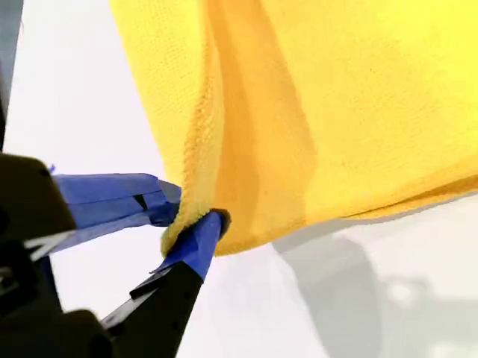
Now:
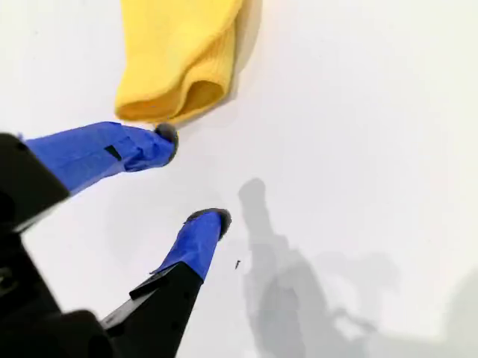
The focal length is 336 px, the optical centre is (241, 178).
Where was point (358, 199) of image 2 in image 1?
out of view
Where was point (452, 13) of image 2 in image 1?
out of view
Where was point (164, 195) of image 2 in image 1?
[320, 276]
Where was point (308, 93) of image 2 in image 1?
out of view
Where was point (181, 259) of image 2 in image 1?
on the gripper
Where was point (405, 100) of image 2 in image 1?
out of view
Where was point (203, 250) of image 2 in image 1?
on the gripper
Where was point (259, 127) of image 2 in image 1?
out of view
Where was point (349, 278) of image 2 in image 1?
out of view
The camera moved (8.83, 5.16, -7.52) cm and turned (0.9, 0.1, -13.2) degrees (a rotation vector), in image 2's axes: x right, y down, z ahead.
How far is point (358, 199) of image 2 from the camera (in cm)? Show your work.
Match in image 1: out of view, so can't triangulate
Depth by eye ~ 16.2 cm
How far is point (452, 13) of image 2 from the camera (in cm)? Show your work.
Match in image 1: out of view, so can't triangulate
Depth by eye ~ 13.9 cm
